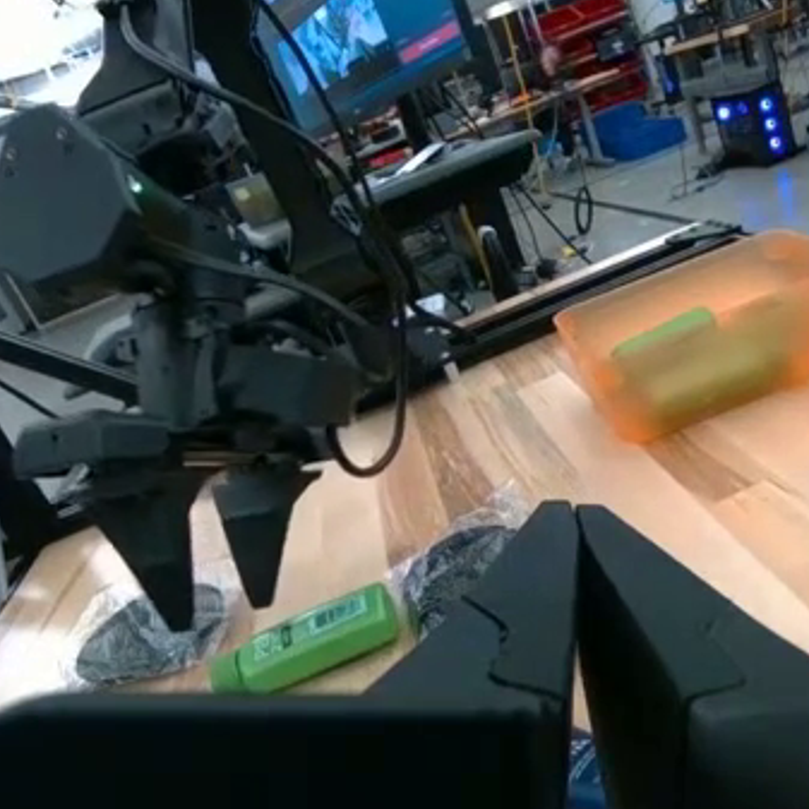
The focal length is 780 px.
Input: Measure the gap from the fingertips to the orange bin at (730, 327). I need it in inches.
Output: 15.5 in
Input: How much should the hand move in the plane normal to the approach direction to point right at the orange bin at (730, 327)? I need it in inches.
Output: right 5.1 in, then down 2.7 in
